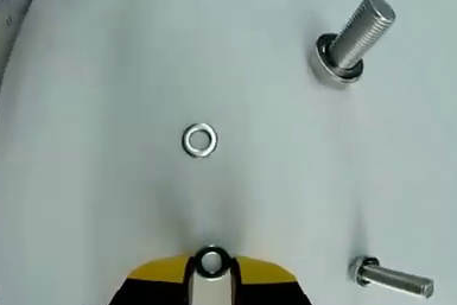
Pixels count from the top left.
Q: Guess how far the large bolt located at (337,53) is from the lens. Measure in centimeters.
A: 12.1 cm.
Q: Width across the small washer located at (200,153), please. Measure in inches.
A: 0.7 in.
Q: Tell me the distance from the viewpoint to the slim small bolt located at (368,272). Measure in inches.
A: 4.1 in.
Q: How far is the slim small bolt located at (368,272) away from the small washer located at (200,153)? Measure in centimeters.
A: 11.7 cm.
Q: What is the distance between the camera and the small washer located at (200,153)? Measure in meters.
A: 0.131 m.
